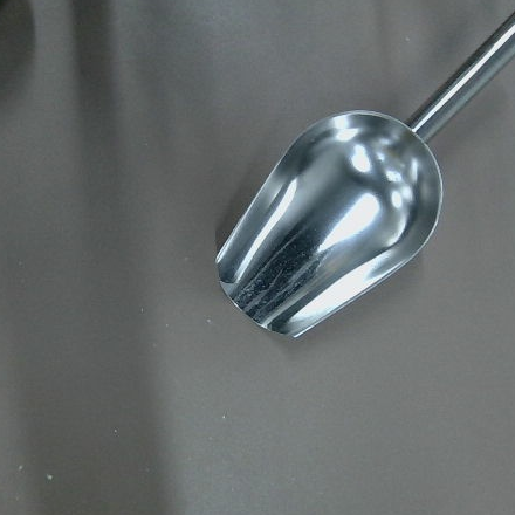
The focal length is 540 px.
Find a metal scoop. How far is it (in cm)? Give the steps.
Position in the image: (332, 227)
Opposite edges: (338, 115), (440, 206)
Apparent size = √((440 - 338)² + (206 - 115)²) = 137 px
Real size ≈ 8.0 cm
Distance = focal length × real size / apparent size = 540 × 8.0 / 137 = 31.5 cm
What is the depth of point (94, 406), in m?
0.349
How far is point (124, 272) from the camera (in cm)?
35.0
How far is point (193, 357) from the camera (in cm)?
35.2
